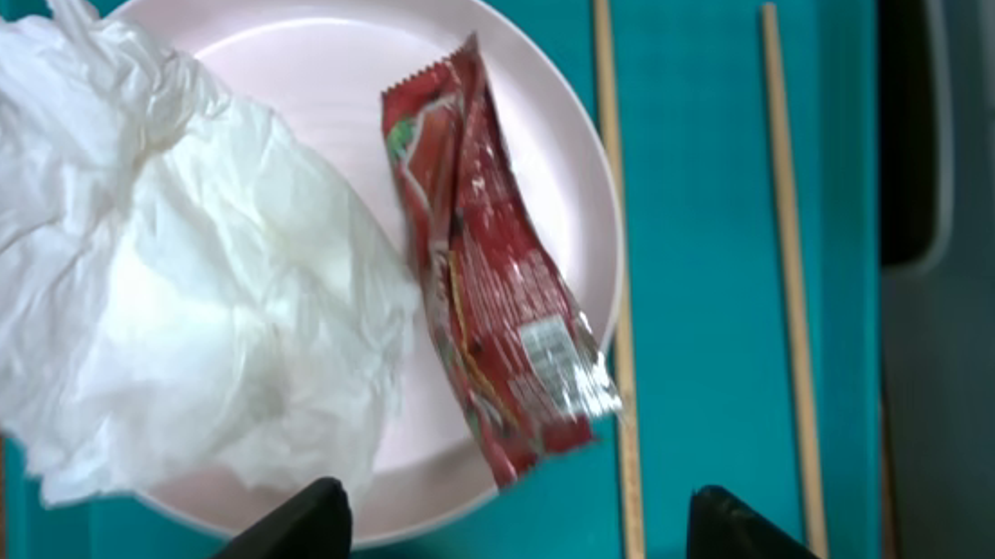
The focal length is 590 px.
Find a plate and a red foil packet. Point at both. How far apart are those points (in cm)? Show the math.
Plate: at (307, 40), depth ≈ 19.2 cm
Red foil packet: at (514, 343), depth ≈ 19.1 cm
Gap in the image plane ≈ 12.1 cm
Depth gap = 19.2 − 19.1 = 0.1 cm
Straight-line distance = √(gap in the image plane² + depth gap²) = √(12.1² + 0.1²) = 12.1 cm
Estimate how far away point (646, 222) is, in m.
0.227
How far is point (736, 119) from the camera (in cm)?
23.6
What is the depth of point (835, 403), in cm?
24.3
